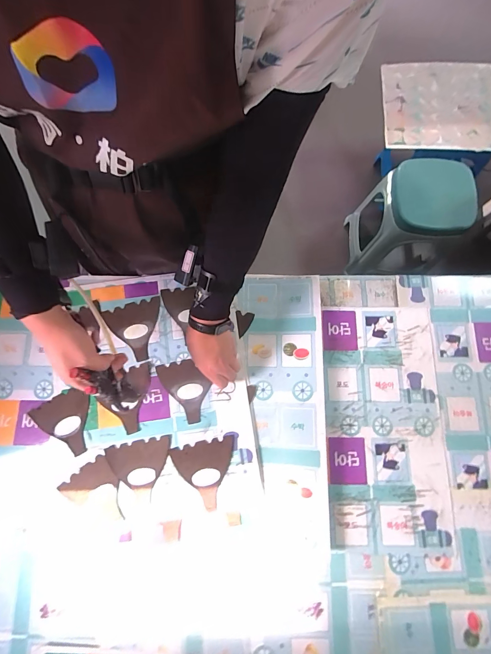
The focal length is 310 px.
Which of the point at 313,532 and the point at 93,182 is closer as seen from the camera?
the point at 93,182

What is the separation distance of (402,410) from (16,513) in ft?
2.530

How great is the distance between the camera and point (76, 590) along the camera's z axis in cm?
56.3

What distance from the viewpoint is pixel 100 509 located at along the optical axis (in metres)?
0.579

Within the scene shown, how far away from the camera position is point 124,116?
0.266 meters

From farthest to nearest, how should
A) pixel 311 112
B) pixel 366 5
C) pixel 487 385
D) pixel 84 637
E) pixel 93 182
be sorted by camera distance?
pixel 487 385, pixel 84 637, pixel 93 182, pixel 311 112, pixel 366 5

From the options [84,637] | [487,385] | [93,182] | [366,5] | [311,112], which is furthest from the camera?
[487,385]

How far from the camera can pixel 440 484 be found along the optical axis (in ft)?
1.992

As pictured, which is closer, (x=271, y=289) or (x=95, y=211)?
(x=95, y=211)

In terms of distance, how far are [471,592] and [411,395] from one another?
350mm

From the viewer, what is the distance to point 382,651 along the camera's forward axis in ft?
1.795

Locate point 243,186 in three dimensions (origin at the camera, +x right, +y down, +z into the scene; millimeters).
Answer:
(-3, -188, 412)

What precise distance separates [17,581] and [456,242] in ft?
6.480

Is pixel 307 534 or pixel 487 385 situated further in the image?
pixel 487 385

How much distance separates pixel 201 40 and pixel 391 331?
24.39 inches

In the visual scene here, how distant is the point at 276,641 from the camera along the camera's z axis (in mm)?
550

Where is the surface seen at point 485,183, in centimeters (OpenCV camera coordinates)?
(106.4, -63.9, 137.4)

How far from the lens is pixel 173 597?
55.9 centimetres

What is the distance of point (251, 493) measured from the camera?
0.590m

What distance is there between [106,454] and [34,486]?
145 mm

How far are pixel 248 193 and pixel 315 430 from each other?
1.439 feet

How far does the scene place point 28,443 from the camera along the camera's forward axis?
0.607 meters

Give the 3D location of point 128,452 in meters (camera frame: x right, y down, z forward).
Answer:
(-0.226, 0.243, 0.602)
